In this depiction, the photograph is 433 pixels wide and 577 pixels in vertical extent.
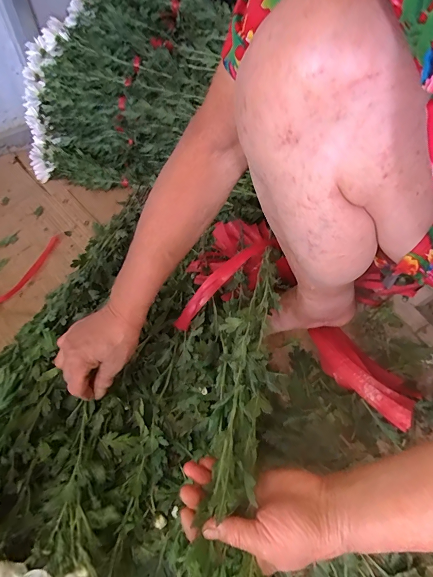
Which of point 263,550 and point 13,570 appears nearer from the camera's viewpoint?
point 263,550

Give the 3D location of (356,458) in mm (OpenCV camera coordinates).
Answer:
(188, 228, 459)

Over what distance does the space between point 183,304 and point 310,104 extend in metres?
0.449

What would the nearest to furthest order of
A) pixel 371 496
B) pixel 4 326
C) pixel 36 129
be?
pixel 371 496 < pixel 4 326 < pixel 36 129

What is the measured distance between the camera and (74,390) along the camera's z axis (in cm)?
43.0

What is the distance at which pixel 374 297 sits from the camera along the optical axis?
0.624 metres

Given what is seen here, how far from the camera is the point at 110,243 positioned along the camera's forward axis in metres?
0.666

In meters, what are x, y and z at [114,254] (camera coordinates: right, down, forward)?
(-0.191, -0.064, 0.637)

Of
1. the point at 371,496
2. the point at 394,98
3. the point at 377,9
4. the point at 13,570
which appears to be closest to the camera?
the point at 377,9

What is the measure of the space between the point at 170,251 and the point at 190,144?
4.81 inches

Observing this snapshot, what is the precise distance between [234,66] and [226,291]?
36.1cm

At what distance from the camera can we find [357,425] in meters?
0.487

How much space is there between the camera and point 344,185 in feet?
0.784

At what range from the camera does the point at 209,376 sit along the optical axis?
0.506m

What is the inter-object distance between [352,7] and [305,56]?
31mm

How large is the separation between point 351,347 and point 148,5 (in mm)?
929

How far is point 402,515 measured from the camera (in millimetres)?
266

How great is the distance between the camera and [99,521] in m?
0.384

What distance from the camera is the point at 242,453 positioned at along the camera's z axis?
0.366 meters

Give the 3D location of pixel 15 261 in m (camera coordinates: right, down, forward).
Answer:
(-0.424, -0.058, 0.716)

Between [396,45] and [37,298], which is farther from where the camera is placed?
[37,298]

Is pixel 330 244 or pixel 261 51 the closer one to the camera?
pixel 261 51

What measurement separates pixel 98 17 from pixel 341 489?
1116mm
